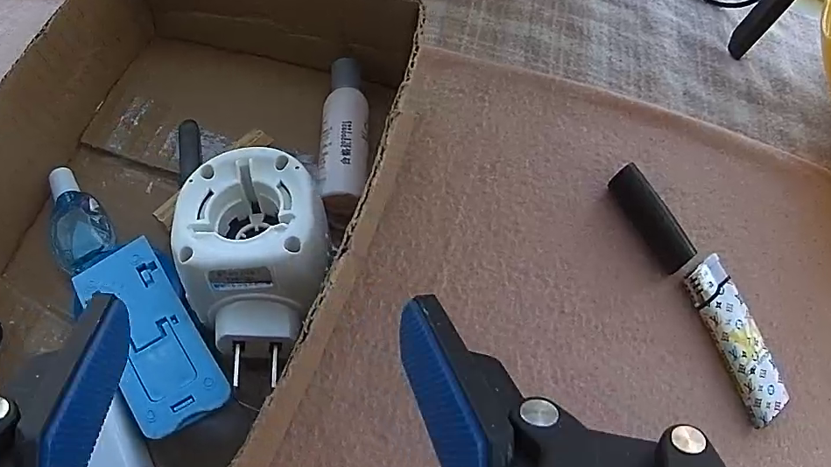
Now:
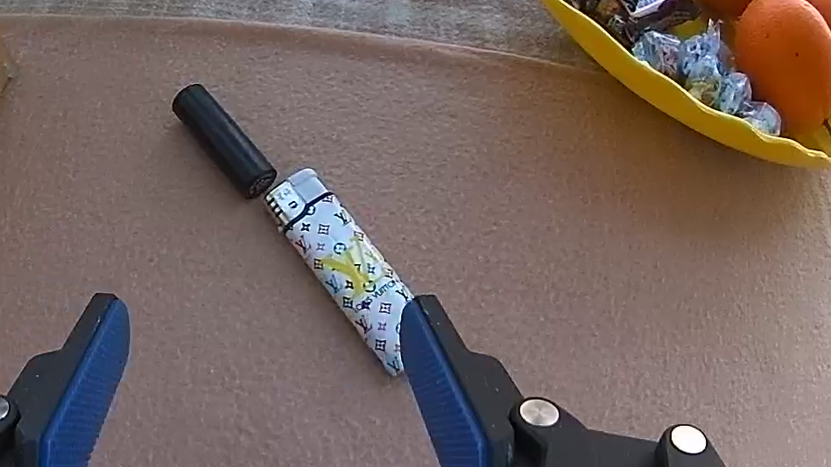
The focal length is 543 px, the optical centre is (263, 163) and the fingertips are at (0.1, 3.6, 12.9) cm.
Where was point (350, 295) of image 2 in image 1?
[744, 363]
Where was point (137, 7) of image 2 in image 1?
[534, 62]
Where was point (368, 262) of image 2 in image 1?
[754, 337]
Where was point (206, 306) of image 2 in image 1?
[639, 370]
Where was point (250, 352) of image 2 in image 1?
[671, 410]
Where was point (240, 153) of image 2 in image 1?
[677, 235]
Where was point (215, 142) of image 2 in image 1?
[658, 221]
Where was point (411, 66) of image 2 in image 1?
[758, 167]
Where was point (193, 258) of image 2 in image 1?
[630, 326]
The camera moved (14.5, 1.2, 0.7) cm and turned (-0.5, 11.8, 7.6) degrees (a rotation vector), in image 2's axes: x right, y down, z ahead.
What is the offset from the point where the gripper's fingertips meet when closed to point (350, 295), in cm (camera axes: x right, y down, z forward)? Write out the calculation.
Match in image 1: (744, 363)
Lens distortion: too large to triangulate
Estimated depth: about 17.8 cm
Right of the camera: about 3.0 cm
Down from the camera: about 4.5 cm
Offset = (right, down, depth) - fingertips = (3.0, 4.5, 17.8) - (0.1, 3.6, 12.9) = (2.9, 0.9, 4.9) cm
Would closing now pinch that exact spot? no
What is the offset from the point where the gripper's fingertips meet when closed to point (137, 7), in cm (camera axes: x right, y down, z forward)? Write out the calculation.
Match in image 1: (534, 62)
Lens distortion: too large to triangulate
Estimated depth: about 27.2 cm
Right of the camera: about -6.7 cm
Down from the camera: about -8.3 cm
Offset = (right, down, depth) - fingertips = (-6.7, -8.3, 27.2) - (0.1, 3.6, 12.9) = (-6.8, -11.9, 14.3) cm
Would closing now pinch that exact spot? no
